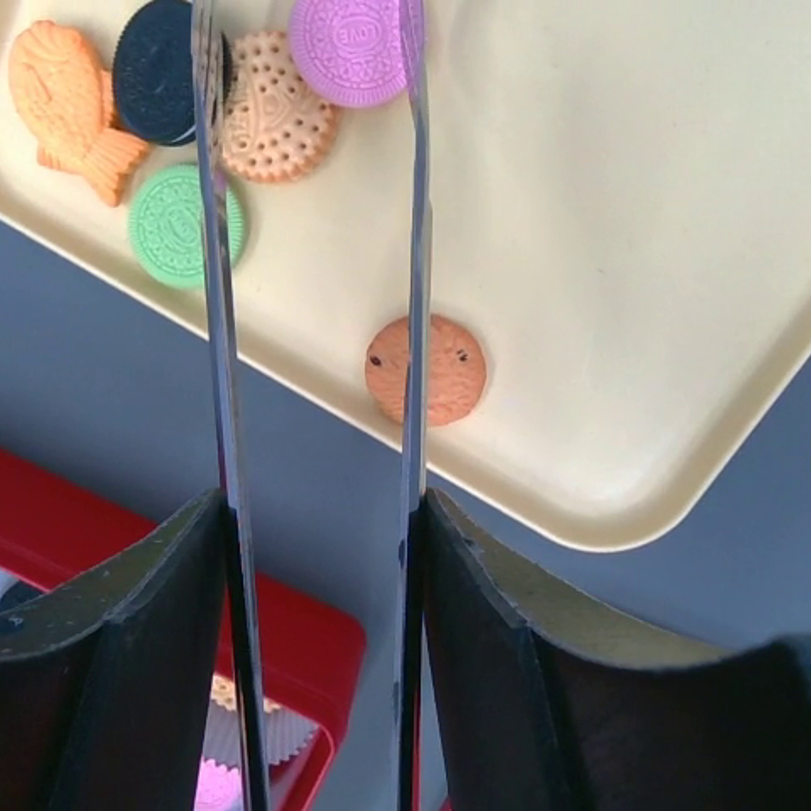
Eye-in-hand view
Along the approach direction, how far is the pink sandwich disc located at (345, 41) past the fingertips?
=> About 14.7cm.
Sideways distance, fingertips to the pale yellow plastic tray located at (656, 169)?
=> 10.9cm right.
how far ahead along the gripper direction is the pale yellow plastic tray located at (656, 169)
=> About 12.0cm.
How far across, left or right, is the pink sandwich disc located at (345, 41) from the jaws?
=> 0.6cm right.
